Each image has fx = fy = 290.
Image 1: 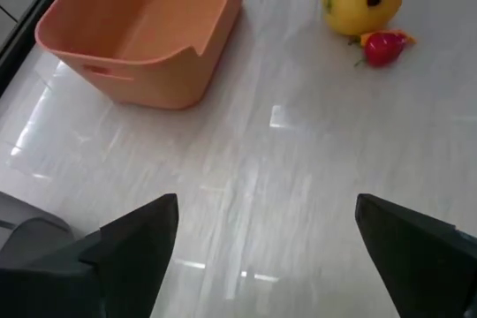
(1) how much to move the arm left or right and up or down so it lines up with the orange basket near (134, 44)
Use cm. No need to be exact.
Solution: 14 cm left and 7 cm up, roughly.
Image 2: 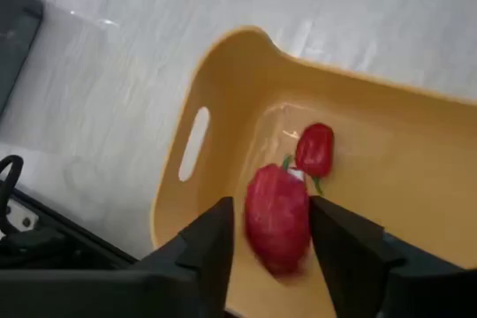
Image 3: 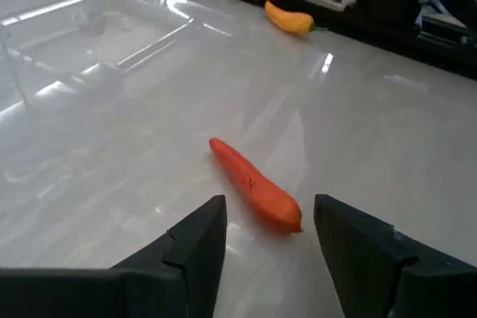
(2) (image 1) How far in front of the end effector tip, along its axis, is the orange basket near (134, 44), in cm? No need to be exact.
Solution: 26 cm or so.
